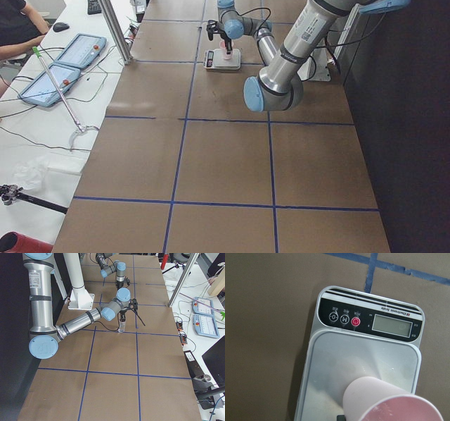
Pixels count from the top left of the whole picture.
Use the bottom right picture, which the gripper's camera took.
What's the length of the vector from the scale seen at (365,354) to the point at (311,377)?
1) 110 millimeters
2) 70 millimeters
2)
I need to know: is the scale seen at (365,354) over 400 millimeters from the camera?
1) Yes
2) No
2)
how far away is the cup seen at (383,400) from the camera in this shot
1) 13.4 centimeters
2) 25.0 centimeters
1)
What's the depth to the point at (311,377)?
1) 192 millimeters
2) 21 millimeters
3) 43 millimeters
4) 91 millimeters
1)
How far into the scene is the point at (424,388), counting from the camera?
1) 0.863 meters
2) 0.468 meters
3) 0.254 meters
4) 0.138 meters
3)
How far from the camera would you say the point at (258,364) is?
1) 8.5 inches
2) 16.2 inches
1)
